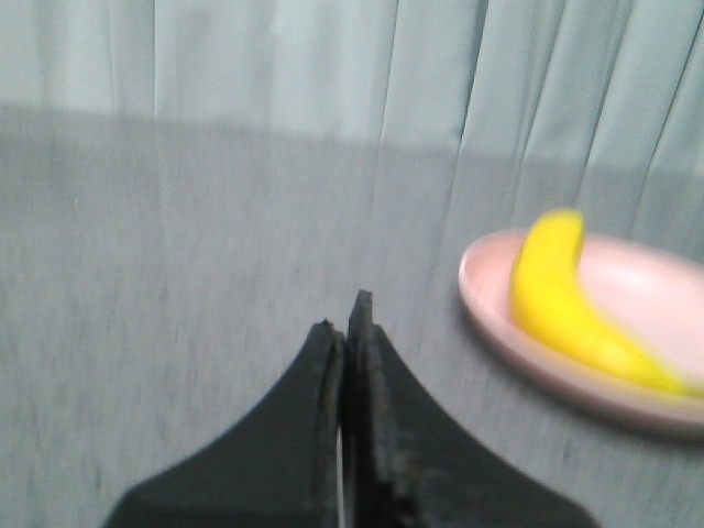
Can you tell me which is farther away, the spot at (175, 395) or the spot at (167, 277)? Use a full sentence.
Measured from the camera, the farther of the spot at (175, 395) and the spot at (167, 277) is the spot at (167, 277).
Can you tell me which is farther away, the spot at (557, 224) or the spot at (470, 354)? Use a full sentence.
Measured from the camera, the farther of the spot at (557, 224) and the spot at (470, 354) is the spot at (557, 224).
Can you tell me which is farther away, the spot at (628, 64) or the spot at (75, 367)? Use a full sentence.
Measured from the camera, the farther of the spot at (628, 64) and the spot at (75, 367) is the spot at (628, 64).
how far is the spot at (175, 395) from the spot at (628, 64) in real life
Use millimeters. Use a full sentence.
The real-world distance between the spot at (628, 64) and the spot at (175, 395) is approximately 741 mm.
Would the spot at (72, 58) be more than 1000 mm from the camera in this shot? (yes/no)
No
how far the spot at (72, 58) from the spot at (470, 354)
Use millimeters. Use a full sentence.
The distance separating the spot at (72, 58) and the spot at (470, 354) is roughly 690 mm.
